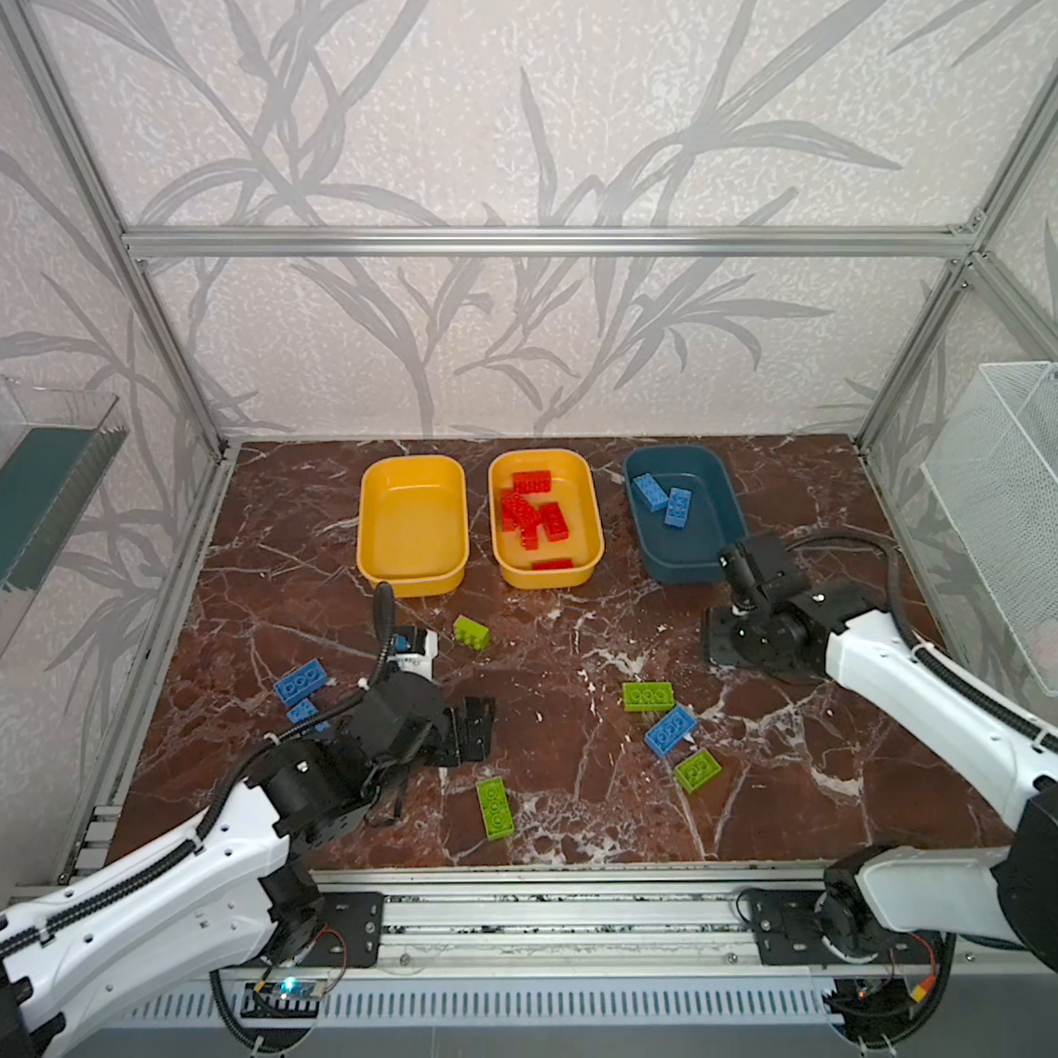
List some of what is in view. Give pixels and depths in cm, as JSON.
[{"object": "red lego", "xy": [535, 481], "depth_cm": 114.6}, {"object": "red lego", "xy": [552, 515], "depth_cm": 109.9}, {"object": "blue lego beside red pair", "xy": [656, 498], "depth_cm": 112.5}, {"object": "red lego", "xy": [512, 503], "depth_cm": 107.4}, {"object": "long green lego", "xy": [492, 799], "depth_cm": 82.5}, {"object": "right wiring connector bundle", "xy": [891, 1005], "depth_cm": 71.4}]
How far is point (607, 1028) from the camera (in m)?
0.704
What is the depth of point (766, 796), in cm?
84.7
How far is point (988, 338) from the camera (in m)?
0.974
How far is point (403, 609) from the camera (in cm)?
101.4
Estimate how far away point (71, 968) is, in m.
0.431
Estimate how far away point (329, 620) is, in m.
1.006
